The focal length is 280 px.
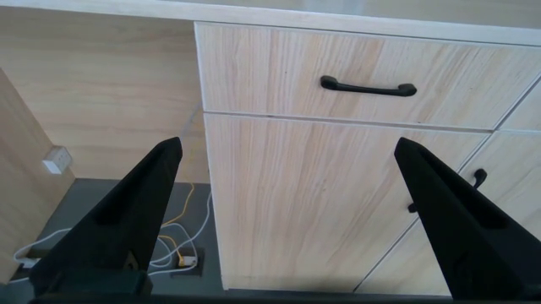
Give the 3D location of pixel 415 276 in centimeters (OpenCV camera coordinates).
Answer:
(39.0, 32.4, 75.8)

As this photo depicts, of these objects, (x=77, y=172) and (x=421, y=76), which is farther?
(x=77, y=172)

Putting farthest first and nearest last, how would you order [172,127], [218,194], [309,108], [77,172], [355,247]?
[77,172]
[172,127]
[355,247]
[218,194]
[309,108]

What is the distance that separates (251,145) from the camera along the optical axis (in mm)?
424

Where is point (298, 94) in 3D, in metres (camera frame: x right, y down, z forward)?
(0.036, -0.078, 0.355)

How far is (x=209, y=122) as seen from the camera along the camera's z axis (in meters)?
0.396

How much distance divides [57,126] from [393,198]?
1310mm

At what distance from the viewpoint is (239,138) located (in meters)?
0.415

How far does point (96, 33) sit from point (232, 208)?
740 mm

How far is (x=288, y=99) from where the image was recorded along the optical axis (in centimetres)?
36.2

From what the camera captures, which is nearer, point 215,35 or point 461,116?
point 215,35

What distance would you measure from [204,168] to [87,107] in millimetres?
518

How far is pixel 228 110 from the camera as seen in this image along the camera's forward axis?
0.378 metres

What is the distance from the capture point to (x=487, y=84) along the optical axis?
1.118ft

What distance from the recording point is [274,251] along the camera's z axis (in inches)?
27.12

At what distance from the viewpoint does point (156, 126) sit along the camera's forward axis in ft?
3.727

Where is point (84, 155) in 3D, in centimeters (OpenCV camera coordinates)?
(-83.5, -0.1, 126.8)

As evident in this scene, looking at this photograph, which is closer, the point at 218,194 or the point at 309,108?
the point at 309,108

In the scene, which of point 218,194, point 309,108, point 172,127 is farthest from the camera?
point 172,127

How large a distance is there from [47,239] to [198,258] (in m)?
0.635

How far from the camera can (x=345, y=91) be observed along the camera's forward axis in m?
0.351

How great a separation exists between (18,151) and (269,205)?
105.2cm

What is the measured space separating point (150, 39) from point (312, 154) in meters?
0.719
